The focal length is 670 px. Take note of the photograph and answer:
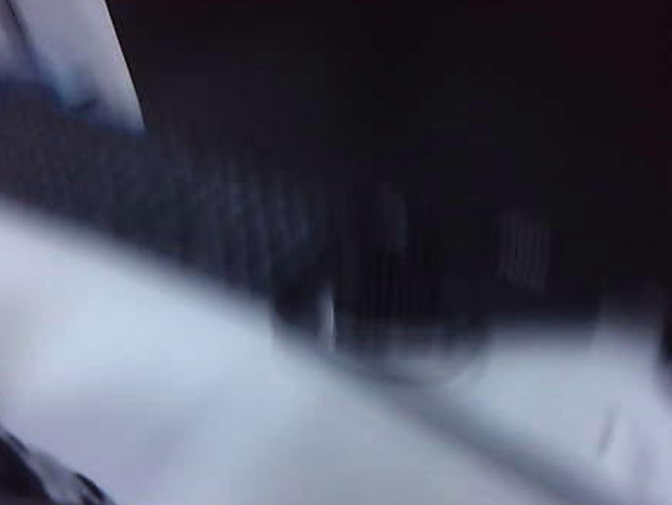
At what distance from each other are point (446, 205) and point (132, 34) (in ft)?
0.723

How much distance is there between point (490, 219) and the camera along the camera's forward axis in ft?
0.971

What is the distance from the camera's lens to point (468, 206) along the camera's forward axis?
301 mm

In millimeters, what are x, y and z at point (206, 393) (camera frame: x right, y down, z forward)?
(-76, 82, 393)

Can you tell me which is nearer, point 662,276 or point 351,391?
point 662,276

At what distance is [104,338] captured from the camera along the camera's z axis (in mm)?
441

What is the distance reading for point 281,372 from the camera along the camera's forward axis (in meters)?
0.398

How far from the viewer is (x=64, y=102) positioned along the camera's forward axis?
2.223 ft

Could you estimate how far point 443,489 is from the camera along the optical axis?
0.325m

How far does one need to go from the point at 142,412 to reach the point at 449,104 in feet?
0.807

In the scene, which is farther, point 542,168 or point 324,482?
point 324,482

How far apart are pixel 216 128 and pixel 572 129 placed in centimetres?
22.1

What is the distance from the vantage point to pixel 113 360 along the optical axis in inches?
16.70

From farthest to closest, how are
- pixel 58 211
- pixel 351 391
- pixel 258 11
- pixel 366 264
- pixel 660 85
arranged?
pixel 58 211 > pixel 366 264 > pixel 351 391 > pixel 258 11 > pixel 660 85

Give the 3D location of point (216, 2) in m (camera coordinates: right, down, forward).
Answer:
(-0.058, -0.122, 0.338)

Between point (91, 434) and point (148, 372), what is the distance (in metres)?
0.049

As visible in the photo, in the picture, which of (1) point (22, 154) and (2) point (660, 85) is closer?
(2) point (660, 85)

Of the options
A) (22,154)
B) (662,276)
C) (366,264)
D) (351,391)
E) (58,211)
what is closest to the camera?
(662,276)

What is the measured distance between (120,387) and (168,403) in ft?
0.118

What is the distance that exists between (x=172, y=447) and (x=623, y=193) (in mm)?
263

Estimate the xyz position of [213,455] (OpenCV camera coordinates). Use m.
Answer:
(-0.065, 0.109, 0.359)

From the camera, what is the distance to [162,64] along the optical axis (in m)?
0.400

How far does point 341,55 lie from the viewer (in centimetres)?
30.2
